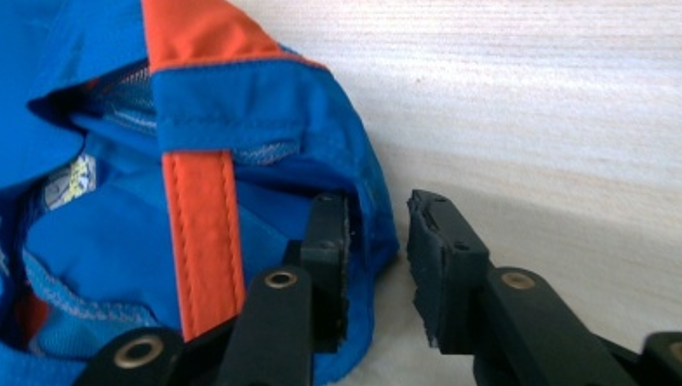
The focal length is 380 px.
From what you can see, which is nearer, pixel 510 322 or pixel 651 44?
pixel 510 322

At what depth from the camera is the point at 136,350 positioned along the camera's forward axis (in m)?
0.058

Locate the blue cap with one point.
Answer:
(108, 230)

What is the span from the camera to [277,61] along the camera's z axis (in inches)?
3.77

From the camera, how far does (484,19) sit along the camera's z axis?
4.78 inches

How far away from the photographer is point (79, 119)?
0.538ft

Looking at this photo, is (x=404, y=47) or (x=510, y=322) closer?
(x=510, y=322)

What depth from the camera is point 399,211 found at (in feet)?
0.359

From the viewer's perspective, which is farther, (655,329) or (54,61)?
(54,61)

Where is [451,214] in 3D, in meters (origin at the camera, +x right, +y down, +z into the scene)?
(0.026, 0.005, 0.088)

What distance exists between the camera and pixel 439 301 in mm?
77

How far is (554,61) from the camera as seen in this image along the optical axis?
4.39 inches

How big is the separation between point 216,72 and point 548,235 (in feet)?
0.321

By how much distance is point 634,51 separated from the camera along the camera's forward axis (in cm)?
10.4

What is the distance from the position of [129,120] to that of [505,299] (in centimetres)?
15.9

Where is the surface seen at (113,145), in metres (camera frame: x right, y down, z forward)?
(-0.100, -0.021, 0.167)

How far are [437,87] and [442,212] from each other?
2.09 inches

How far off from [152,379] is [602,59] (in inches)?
5.17
